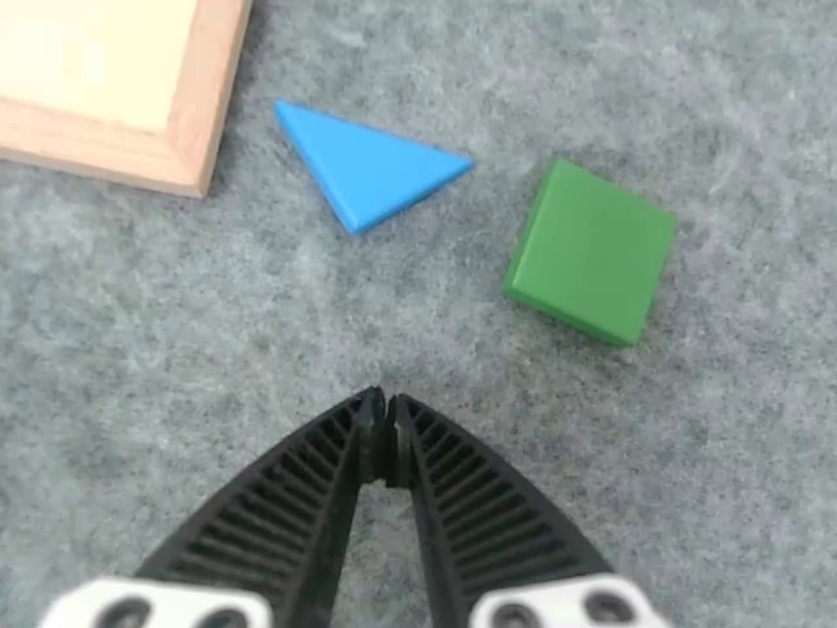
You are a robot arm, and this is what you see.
(1) To drag the wooden tray at (209, 111) toward the middle of the image, which side of it do you hold, left or right?
Solution: Right
(2) Pushing the light blue triangle in a straight line until it touches the green square: which way does the light blue triangle travel in the camera's view, right or left?
Solution: Right
(3) Going straight to the green square from the light blue triangle, does the wrist move toward the image's right or left side?
Solution: Right
(4) Which half of the photo should I crop off to remove the part of the wooden tray at (209, 111), left or right?
Solution: Left
